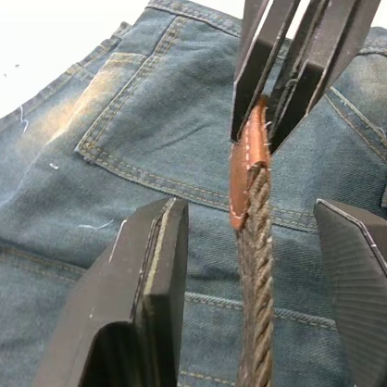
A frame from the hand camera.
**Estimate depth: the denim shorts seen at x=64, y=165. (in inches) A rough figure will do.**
Roughly 8 in.

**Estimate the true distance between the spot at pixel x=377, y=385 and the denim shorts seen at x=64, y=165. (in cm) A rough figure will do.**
Roughly 19 cm.

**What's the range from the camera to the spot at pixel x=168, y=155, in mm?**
Roughly 224 mm.

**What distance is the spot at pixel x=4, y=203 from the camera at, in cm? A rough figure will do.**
Roughly 20 cm.

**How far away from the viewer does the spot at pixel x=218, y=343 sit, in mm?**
Roughly 163 mm.

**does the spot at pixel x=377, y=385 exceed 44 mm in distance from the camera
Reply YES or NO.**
YES.

